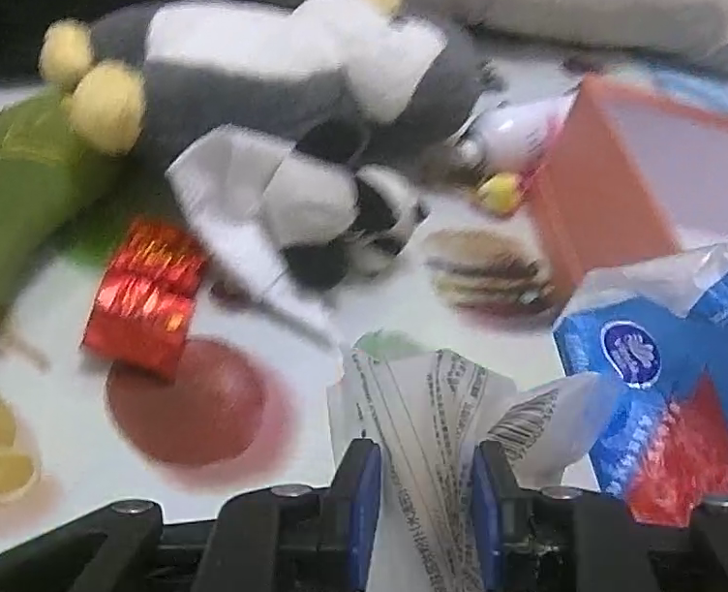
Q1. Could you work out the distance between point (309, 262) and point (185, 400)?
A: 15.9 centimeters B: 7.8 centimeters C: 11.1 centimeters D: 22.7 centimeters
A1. C

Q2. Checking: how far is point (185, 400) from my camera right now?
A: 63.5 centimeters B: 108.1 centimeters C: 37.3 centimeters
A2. C

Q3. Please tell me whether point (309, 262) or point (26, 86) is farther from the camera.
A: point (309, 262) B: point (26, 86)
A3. B

